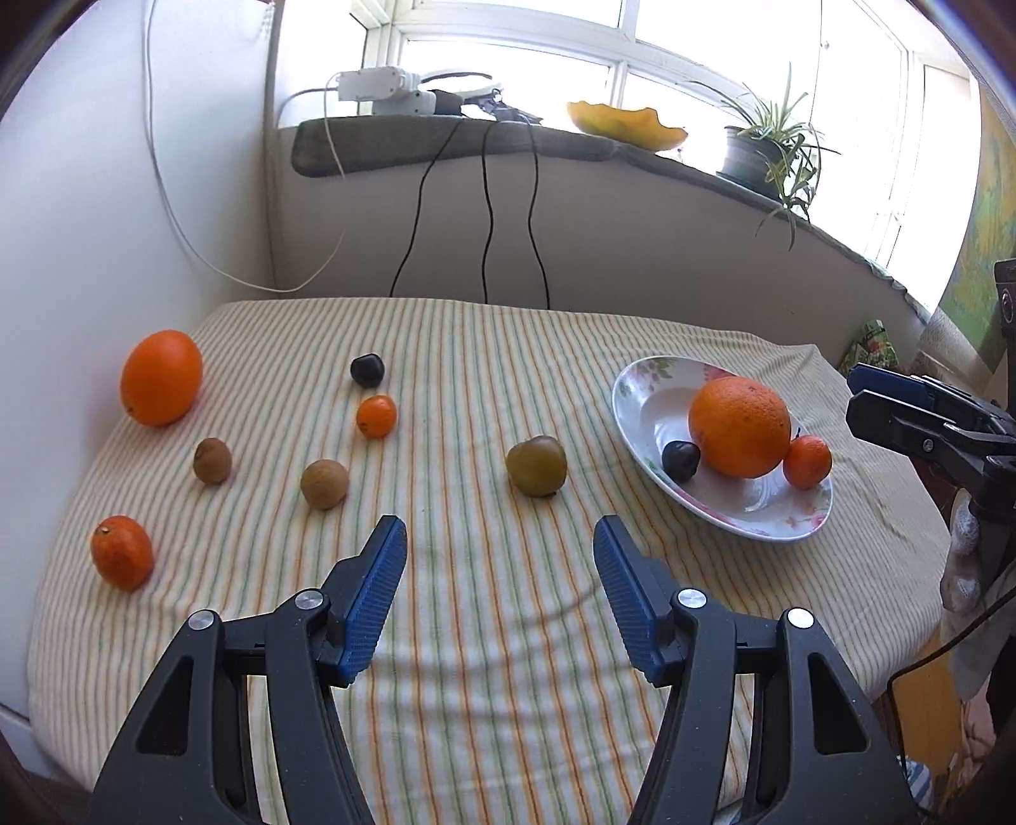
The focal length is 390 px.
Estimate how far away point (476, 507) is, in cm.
20.3
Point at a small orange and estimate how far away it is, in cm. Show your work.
Pixel: (375, 416)
Edge pixels: (376, 395), (376, 438)
Apparent span = 438 - 395 = 43 px
Physical span ≈ 2.6 cm
Depth = focal length × physical span / apparent span = 390 × 2.6 / 43 = 23.6 cm
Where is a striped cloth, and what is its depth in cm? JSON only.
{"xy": [499, 703], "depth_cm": 12.7}
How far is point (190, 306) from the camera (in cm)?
29.4
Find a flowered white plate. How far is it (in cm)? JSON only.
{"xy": [654, 391], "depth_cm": 27.1}
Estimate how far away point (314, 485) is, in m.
0.18
